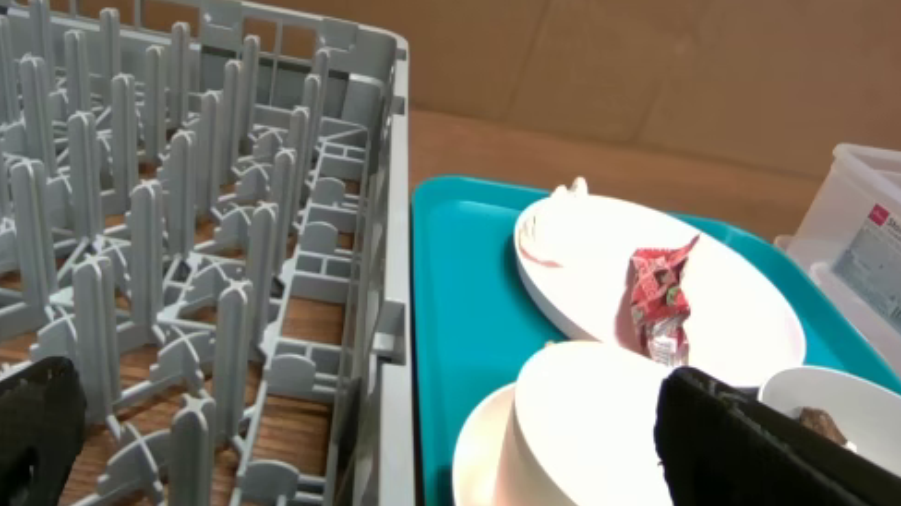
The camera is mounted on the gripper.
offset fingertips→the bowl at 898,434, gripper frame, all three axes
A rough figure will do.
right 26 centimeters, then down 17 centimeters, then forward 14 centimeters
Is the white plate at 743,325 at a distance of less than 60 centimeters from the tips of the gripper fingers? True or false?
true
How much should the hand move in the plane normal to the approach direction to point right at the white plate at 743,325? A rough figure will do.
right 24 centimeters, then down 18 centimeters
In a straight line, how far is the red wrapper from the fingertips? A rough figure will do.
29 centimeters
